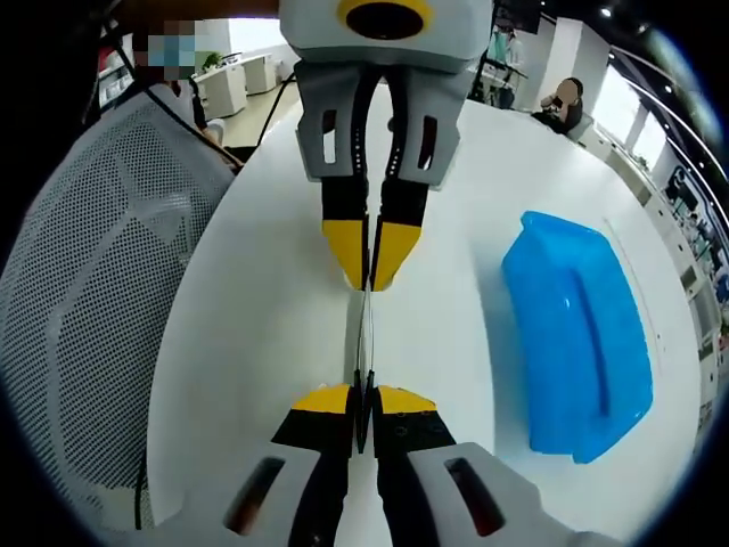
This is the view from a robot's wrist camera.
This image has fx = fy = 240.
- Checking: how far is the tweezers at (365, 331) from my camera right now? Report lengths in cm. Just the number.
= 14.5
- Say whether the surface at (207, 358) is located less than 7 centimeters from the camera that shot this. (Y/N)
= N
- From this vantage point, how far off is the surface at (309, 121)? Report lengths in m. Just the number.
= 0.093
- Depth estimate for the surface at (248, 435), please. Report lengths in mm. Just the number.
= 104
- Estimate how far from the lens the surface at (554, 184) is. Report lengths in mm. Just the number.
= 280
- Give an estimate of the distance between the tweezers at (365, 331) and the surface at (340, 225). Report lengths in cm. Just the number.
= 6.6
